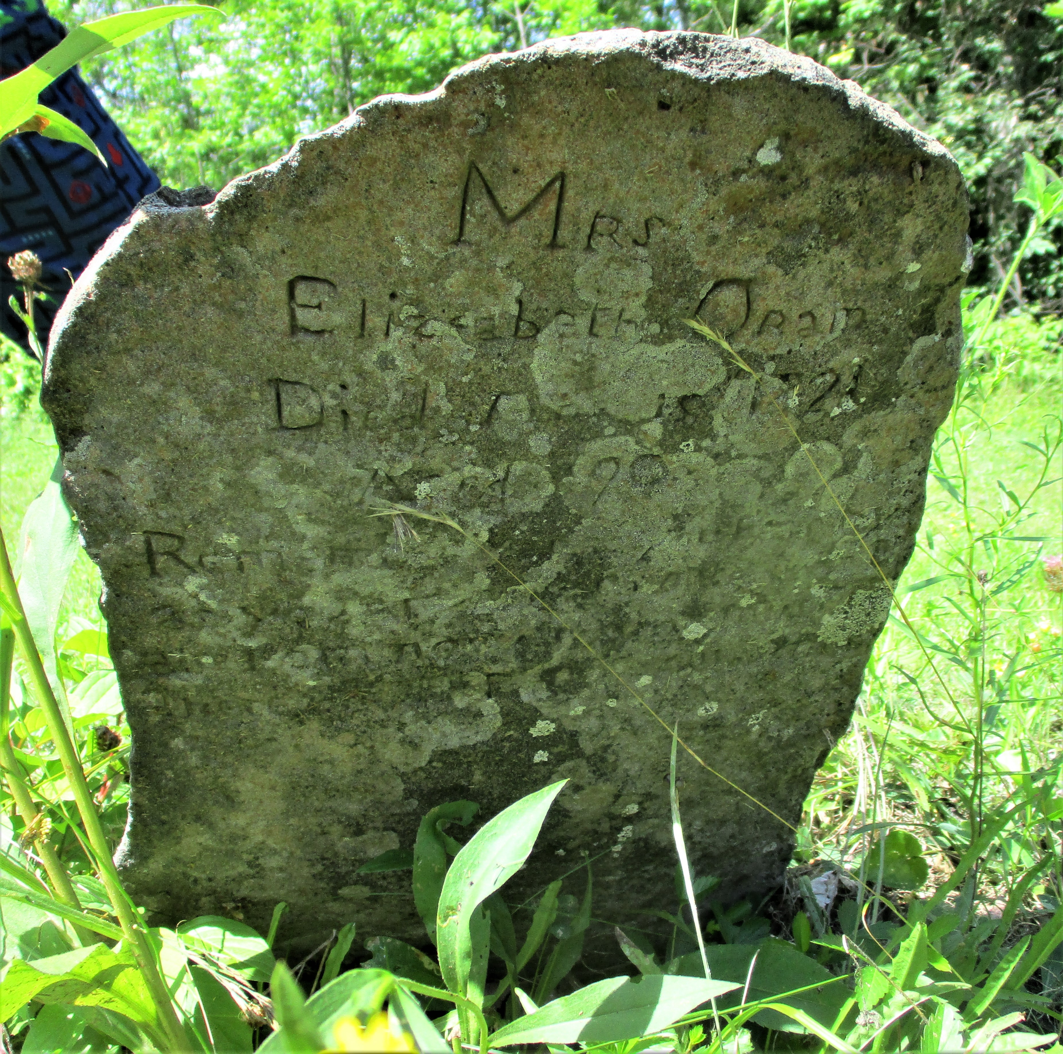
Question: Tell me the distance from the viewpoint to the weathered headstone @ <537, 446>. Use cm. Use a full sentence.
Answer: The weathered headstone @ <537, 446> lies at roughly 55.4 cm from the camera.

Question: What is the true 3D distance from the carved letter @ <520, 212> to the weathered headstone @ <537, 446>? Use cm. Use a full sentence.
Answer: The vector from the carved letter @ <520, 212> to the weathered headstone @ <537, 446> has a length of 10.7 cm.

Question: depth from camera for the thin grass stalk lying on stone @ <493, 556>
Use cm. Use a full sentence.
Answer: In this image, the depth of the thin grass stalk lying on stone @ <493, 556> is roughly 57.3 cm.

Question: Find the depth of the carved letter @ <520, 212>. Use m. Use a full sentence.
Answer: Relative to the camera, the carved letter @ <520, 212> sits at a depth of 0.505 m.

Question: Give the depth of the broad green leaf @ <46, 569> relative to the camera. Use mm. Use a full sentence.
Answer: Relative to the camera, the broad green leaf @ <46, 569> sits at a depth of 571 mm.

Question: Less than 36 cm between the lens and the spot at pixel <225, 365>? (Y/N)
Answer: N.

